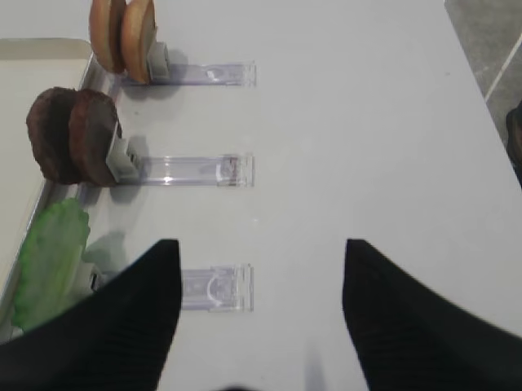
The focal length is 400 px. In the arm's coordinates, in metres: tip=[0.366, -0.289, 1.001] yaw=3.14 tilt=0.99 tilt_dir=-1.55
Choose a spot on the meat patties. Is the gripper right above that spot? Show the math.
Meat patties: pixel (72, 134)
Going straight down, the gripper lands at: (269, 383)
Error right in the image ≈ -0.161 m
Error up in the image ≈ 0.176 m
Image right, in the arm's axes = (cos(yaw), sin(yaw)) = (cos(3.14), sin(3.14)) = (-1.000, 0.002)
Image up, in the arm's axes = (-sin(yaw), cos(yaw)) = (-0.002, -1.000)
Move = error right * image right + error up * image up = -0.161 * (-1.000, 0.002) + 0.176 * (-0.002, -1.000) = (0.161, -0.176) m
Target = tip + move = (0.366, -0.289) + (0.161, -0.176) = (0.527, -0.465) m
Distance to move = sqrt(0.161^2 + (-0.176)^2) = 0.239 m
Lined up (within 0.02 m)? 0.239 >= 0.02, so no
